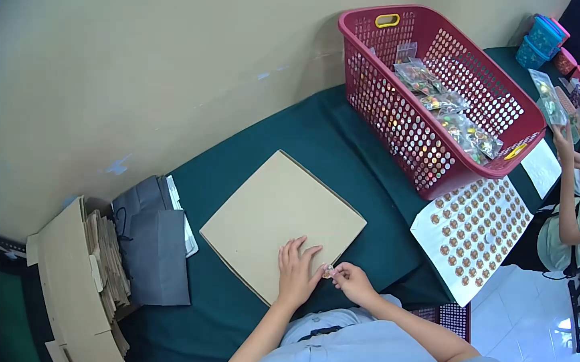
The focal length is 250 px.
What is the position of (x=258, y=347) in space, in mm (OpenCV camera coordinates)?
(-68, 301, 373)

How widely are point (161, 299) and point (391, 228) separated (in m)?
0.707

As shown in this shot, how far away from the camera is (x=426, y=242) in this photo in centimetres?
58.4

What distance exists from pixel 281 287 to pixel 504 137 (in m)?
0.788

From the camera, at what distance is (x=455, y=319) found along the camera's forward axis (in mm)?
981

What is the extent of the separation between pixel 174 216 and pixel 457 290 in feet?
2.871

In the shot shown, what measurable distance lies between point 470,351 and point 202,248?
2.369 feet

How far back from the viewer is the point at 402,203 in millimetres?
643

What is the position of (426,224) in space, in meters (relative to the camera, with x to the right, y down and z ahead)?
(0.381, 0.118, 0.604)

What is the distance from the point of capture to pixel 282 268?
525mm

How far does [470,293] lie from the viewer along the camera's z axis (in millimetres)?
504

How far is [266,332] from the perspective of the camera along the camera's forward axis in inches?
15.85

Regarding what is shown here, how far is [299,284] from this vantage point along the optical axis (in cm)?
49.4

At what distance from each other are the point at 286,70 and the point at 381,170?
1.367 ft

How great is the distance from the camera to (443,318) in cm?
107.4

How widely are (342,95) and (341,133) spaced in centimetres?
17.2

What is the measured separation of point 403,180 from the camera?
2.184 feet

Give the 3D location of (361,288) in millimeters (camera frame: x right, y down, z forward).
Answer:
(140, 216, 446)
